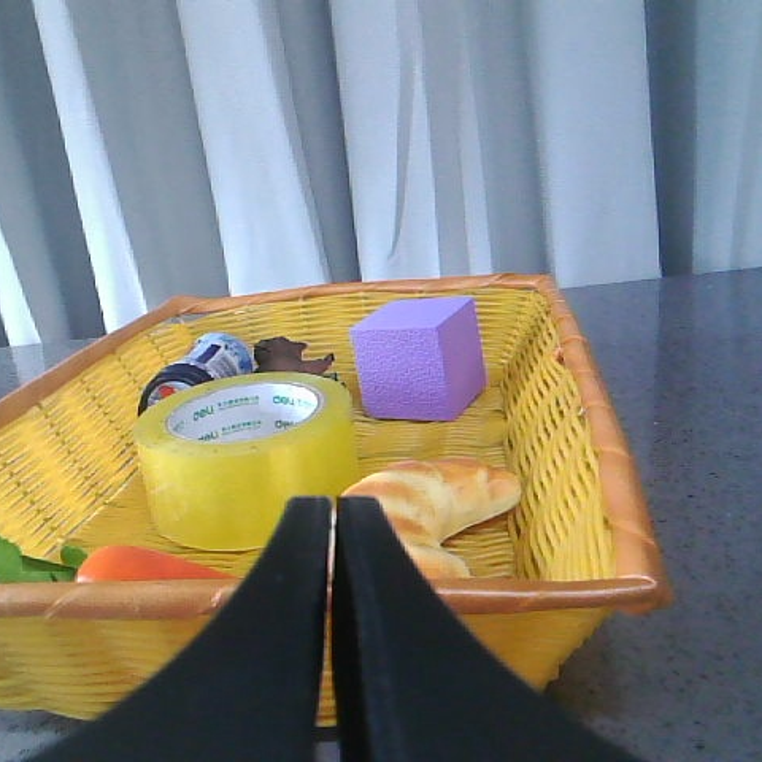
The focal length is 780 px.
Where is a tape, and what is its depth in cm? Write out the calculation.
Location: (235, 445)
Opposite edges: (143, 479), (353, 444)
Apparent size = √((353 - 143)² + (479 - 444)²) = 213 px
Actual size ≈ 10.3 cm
Depth = focal length × actual size / apparent size = 780 × 10.3 / 213 = 37.7 cm
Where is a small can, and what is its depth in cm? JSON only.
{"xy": [218, 356], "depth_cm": 50.7}
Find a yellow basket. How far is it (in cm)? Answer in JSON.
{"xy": [38, 472], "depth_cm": 39.3}
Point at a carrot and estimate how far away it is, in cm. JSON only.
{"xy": [111, 562], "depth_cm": 27.3}
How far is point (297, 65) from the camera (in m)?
0.727
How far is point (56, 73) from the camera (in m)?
0.734
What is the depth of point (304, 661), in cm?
7.1
